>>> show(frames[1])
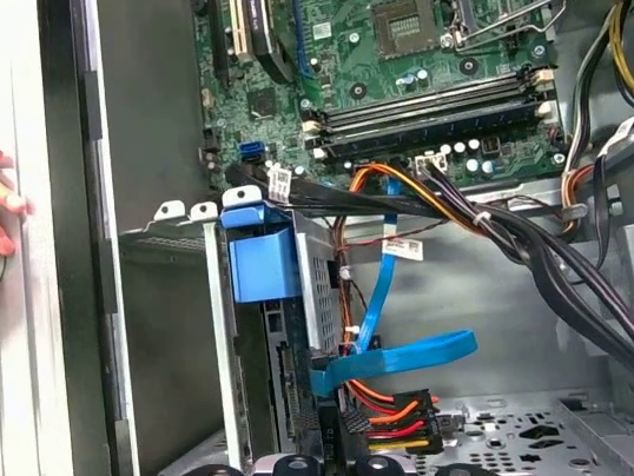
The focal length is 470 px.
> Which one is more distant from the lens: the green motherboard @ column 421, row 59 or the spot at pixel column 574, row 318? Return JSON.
{"answer": "green motherboard @ column 421, row 59"}
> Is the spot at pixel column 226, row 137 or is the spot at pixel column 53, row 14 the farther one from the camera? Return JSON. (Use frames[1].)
{"answer": "spot at pixel column 226, row 137"}
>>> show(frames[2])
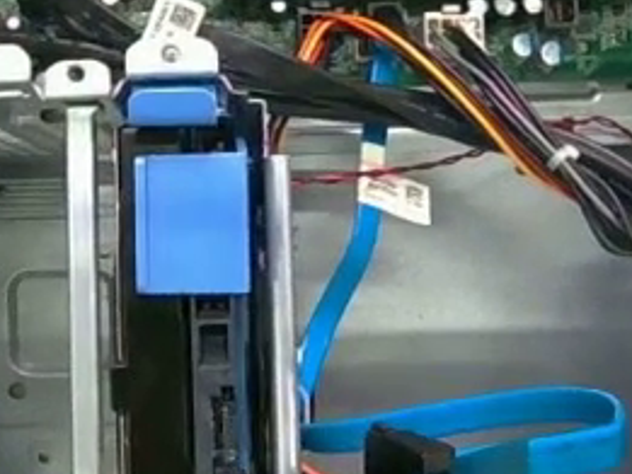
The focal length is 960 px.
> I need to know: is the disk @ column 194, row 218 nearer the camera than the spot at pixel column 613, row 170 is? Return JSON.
{"answer": true}
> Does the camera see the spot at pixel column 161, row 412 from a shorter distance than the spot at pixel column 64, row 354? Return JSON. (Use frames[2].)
{"answer": true}
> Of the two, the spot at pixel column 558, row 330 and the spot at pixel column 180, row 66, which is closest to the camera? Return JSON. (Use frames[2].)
{"answer": "spot at pixel column 180, row 66"}
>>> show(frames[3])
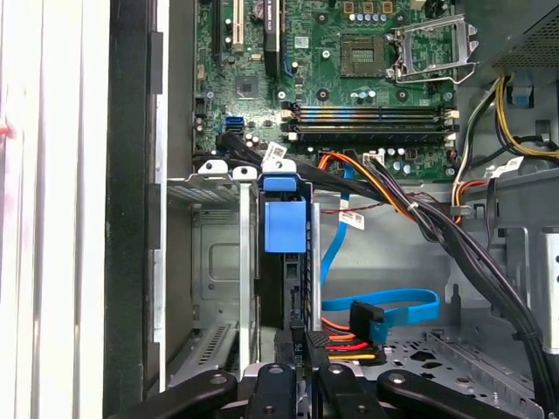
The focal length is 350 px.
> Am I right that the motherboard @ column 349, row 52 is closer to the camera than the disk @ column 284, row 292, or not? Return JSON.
{"answer": false}
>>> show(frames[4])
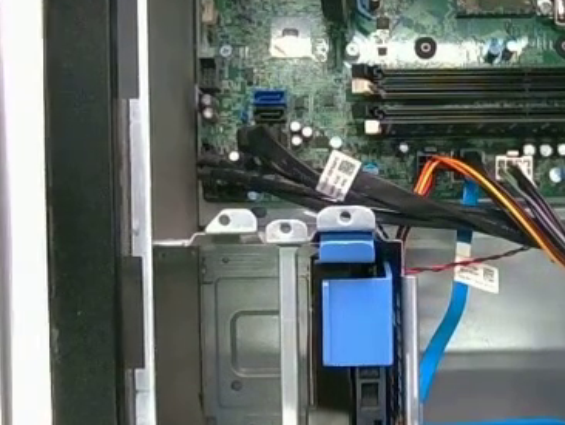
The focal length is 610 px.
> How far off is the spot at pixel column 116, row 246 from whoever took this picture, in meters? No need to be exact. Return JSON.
{"answer_m": 0.18}
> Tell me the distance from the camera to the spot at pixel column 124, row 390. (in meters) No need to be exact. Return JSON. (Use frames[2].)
{"answer_m": 0.18}
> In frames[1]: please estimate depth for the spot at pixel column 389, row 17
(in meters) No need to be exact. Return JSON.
{"answer_m": 0.34}
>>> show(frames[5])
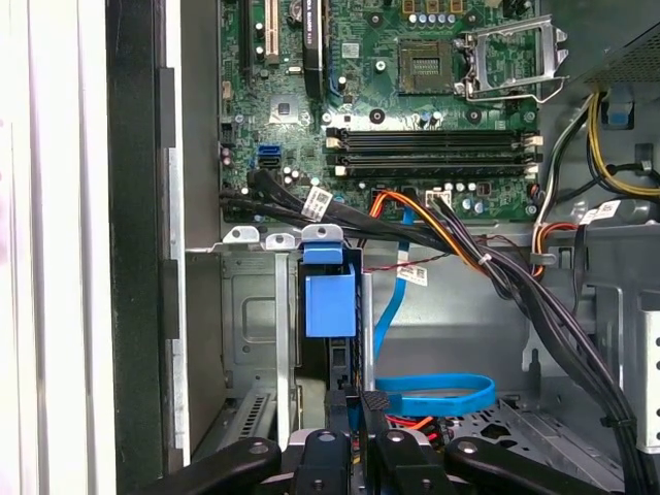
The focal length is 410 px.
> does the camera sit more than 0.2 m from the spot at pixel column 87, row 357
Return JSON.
{"answer": true}
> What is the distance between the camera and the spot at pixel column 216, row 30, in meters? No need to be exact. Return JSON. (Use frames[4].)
{"answer_m": 0.34}
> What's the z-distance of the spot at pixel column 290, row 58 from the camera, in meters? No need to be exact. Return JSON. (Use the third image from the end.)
{"answer_m": 0.33}
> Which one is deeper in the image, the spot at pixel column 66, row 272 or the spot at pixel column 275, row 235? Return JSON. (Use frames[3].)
{"answer": "spot at pixel column 66, row 272"}
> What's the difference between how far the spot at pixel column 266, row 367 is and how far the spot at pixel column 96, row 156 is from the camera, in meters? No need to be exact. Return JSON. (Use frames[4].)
{"answer_m": 0.16}
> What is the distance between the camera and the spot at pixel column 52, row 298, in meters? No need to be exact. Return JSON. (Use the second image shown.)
{"answer_m": 0.33}
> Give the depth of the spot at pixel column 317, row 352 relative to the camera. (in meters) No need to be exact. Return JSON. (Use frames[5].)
{"answer_m": 0.18}
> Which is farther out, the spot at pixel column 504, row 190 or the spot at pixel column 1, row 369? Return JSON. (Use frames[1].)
{"answer": "spot at pixel column 1, row 369"}
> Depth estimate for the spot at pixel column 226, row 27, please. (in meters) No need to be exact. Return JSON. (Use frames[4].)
{"answer_m": 0.34}
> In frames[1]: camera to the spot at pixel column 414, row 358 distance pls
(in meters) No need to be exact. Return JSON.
{"answer_m": 0.15}
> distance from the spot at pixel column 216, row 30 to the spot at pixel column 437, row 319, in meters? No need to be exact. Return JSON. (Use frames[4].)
{"answer_m": 0.20}
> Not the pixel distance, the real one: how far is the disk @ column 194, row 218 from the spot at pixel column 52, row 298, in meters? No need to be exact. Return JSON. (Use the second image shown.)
{"answer_m": 0.17}
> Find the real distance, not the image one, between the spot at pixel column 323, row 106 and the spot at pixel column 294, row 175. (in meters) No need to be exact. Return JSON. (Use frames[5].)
{"answer_m": 0.06}
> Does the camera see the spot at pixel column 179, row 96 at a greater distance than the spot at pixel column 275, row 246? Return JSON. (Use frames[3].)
{"answer": true}
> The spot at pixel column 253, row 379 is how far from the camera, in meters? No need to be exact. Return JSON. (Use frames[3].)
{"answer_m": 0.11}
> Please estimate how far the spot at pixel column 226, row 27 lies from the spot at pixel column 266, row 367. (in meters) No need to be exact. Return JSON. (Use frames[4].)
{"answer_m": 0.18}
